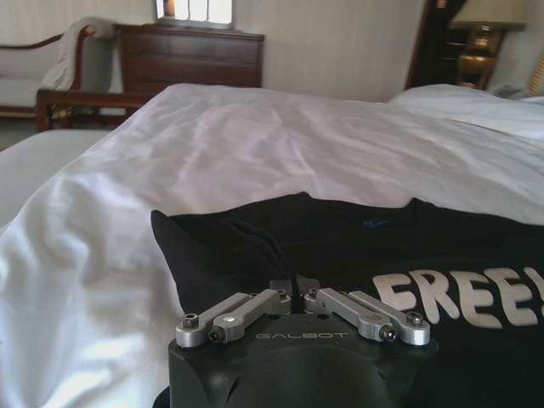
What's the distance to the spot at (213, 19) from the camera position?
299.3 centimetres
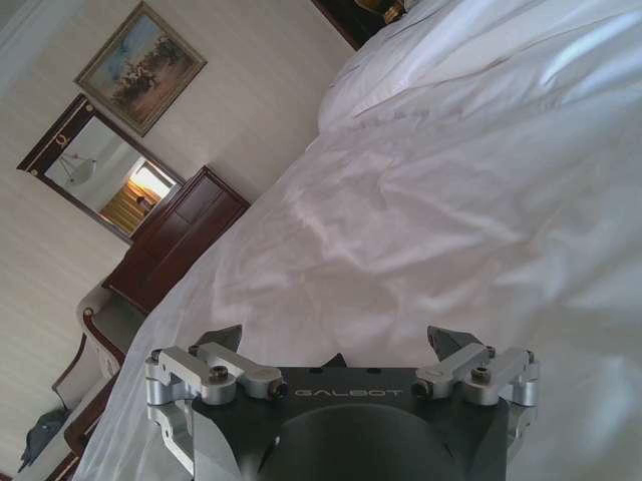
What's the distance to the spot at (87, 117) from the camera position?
299.4 centimetres
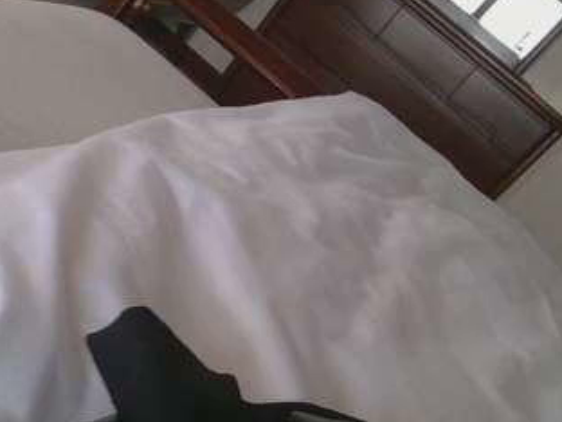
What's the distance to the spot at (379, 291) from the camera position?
52.6 centimetres
